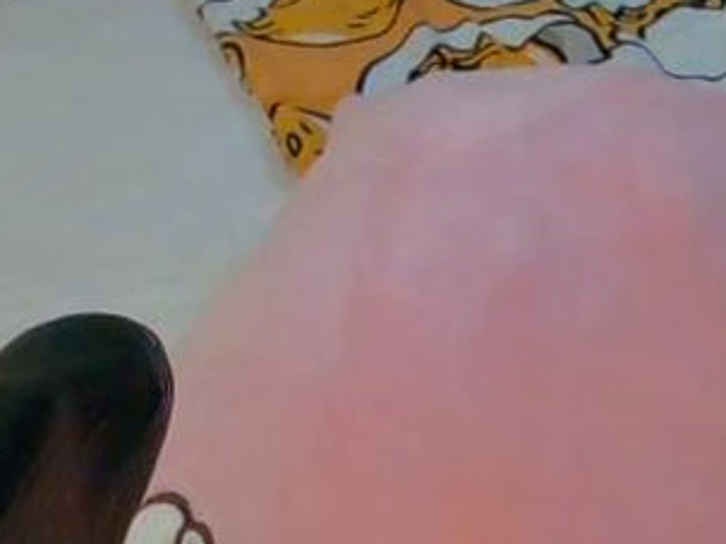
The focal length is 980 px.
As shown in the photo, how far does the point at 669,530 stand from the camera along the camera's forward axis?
21.9cm

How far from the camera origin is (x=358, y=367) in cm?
25.8

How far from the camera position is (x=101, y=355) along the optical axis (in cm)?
8.9

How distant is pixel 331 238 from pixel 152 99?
0.493m

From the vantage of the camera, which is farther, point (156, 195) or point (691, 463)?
point (156, 195)

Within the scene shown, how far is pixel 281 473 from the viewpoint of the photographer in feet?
0.801

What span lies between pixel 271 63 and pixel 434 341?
524 millimetres

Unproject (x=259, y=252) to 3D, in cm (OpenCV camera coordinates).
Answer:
(-3.5, -0.6, 33.4)

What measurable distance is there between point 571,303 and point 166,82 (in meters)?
0.577

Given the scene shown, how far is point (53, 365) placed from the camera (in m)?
0.084

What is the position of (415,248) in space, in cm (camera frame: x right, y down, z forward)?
(1.6, -0.7, 28.5)

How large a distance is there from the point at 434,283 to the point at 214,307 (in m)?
0.088

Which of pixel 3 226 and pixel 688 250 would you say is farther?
pixel 3 226

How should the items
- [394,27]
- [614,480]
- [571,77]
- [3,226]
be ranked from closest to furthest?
[614,480]
[571,77]
[3,226]
[394,27]

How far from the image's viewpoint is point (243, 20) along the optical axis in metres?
0.819

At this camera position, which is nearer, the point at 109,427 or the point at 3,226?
the point at 109,427

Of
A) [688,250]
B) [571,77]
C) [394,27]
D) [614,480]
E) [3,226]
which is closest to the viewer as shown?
[614,480]

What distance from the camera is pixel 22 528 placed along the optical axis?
0.230 feet

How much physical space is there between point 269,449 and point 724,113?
0.194m

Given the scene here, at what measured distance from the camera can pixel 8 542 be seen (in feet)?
0.222

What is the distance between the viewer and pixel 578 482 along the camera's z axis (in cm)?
22.7

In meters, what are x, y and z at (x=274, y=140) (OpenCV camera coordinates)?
(-0.060, -0.090, 0.672)

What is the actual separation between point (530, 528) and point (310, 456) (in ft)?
0.190
